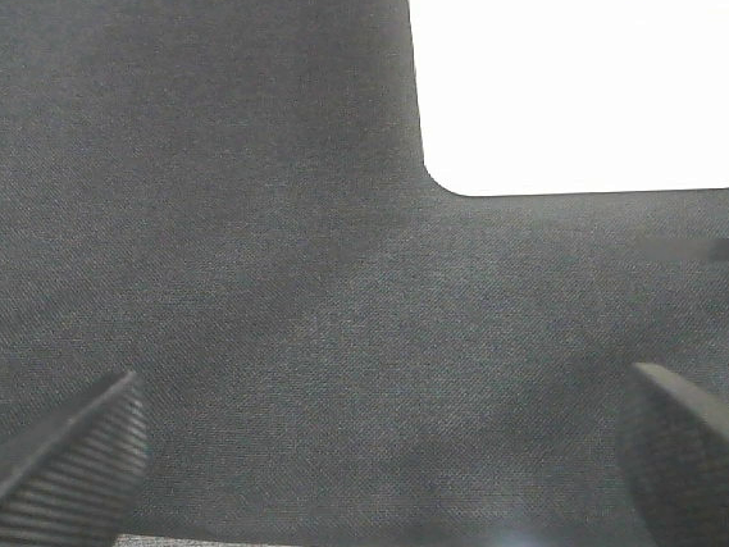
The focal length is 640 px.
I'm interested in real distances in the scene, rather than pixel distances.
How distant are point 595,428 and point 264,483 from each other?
173 mm

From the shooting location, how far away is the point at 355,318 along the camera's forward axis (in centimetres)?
37.7

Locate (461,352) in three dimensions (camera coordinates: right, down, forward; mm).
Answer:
(55, 45, 363)

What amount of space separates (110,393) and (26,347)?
314 millimetres

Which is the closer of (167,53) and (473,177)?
(473,177)

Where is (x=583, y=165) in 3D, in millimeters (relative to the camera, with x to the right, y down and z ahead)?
(132, -65, 382)

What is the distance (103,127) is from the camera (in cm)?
46.2

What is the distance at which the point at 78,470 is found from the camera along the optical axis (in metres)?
0.09

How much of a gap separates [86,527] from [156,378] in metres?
0.28

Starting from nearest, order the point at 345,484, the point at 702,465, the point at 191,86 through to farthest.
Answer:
1. the point at 702,465
2. the point at 345,484
3. the point at 191,86

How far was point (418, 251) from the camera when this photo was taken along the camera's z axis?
0.40 meters

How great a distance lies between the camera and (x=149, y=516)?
1.071 feet

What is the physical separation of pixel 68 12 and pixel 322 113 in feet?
0.80

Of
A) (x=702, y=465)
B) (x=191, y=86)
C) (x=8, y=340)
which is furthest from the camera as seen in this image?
(x=191, y=86)

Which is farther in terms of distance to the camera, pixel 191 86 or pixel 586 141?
pixel 191 86

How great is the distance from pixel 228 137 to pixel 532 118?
21.8cm

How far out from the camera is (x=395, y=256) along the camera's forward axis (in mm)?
398

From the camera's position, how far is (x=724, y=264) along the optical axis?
384 millimetres

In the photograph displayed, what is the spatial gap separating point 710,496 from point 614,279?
31.2 cm

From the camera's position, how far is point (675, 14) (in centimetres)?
27.6

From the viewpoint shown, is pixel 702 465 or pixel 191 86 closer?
pixel 702 465

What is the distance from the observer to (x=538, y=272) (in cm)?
38.7

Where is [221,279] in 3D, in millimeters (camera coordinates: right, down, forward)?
(-87, 4, 394)
